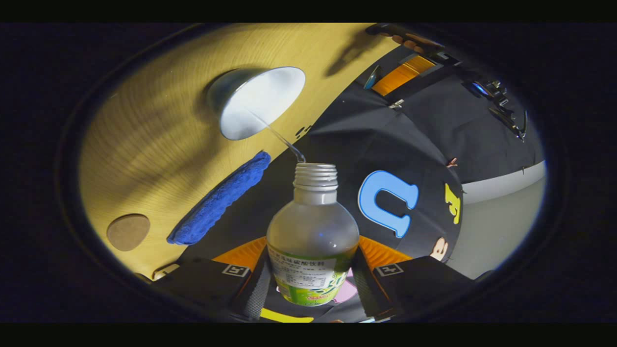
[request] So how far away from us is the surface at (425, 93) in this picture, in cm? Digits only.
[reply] 45
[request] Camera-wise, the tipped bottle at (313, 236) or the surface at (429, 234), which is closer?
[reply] tipped bottle at (313, 236)
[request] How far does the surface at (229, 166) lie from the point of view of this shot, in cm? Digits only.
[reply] 25
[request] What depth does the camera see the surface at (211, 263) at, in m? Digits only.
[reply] 0.07
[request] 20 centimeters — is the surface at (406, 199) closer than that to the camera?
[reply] no
